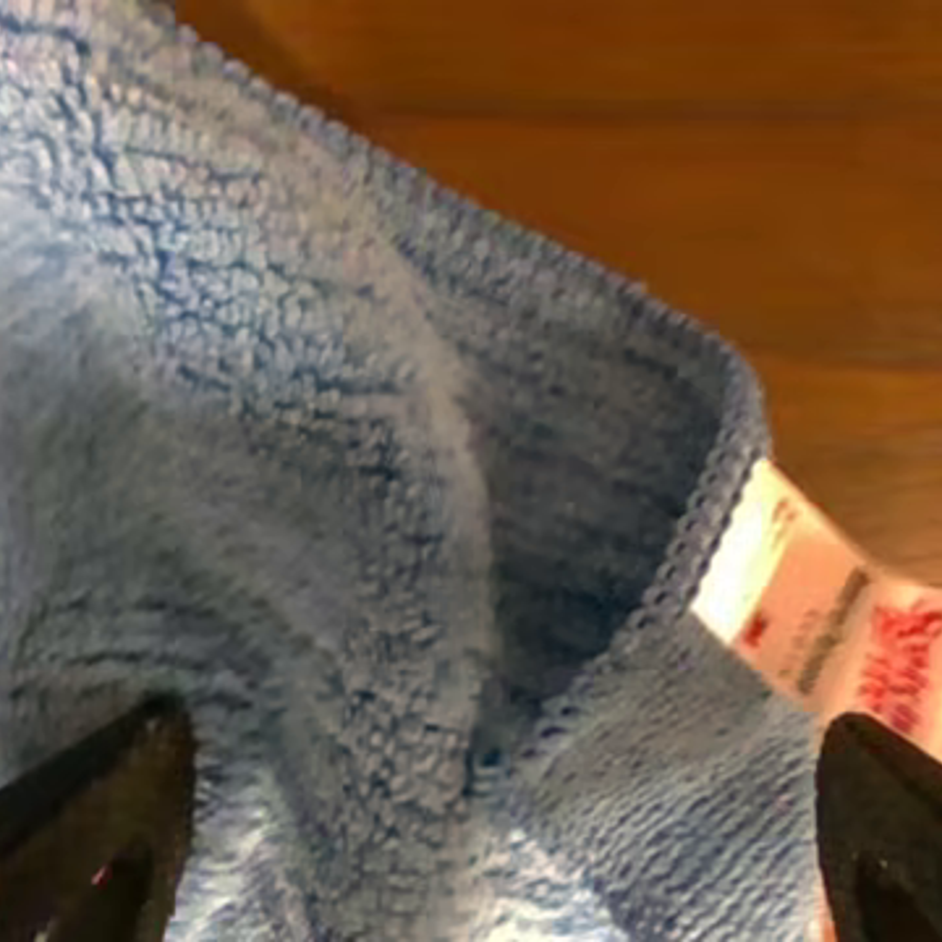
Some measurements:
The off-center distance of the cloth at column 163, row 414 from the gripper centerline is 1.4 inches to the left.
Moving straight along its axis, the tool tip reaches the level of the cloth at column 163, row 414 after 0.4 inches.
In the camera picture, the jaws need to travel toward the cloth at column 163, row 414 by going up.
